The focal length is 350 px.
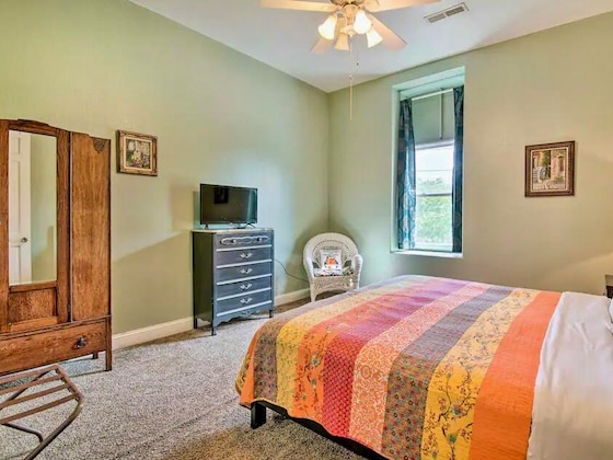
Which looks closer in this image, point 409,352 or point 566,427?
point 566,427

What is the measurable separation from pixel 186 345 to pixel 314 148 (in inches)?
126

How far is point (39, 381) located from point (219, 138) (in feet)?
9.43

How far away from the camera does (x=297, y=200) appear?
16.1 feet

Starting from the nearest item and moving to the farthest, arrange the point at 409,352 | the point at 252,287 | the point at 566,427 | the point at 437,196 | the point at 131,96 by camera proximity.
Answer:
the point at 566,427
the point at 409,352
the point at 131,96
the point at 252,287
the point at 437,196

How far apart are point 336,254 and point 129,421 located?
3.23 metres

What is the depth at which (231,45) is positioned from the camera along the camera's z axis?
3.93m

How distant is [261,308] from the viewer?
392cm

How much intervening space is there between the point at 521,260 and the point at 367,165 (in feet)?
7.40

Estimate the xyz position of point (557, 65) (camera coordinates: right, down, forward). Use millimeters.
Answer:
(2482, -1627, 3408)

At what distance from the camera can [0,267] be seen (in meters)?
2.24

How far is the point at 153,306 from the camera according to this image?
11.2 ft

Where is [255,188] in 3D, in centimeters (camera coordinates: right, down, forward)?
(-60, -49, 419)

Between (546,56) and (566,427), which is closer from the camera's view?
(566,427)

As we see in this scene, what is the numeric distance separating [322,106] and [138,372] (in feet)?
13.8

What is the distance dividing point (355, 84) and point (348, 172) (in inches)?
48.5

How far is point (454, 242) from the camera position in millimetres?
4331

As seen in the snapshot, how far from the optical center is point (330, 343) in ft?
5.20

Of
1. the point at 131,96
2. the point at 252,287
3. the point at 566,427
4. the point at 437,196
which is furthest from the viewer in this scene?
the point at 437,196

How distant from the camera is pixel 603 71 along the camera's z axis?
3179 millimetres

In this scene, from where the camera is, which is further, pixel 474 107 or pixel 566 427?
pixel 474 107

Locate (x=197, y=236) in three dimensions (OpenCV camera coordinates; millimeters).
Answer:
(-1121, 62, 3647)

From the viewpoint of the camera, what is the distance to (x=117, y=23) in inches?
122
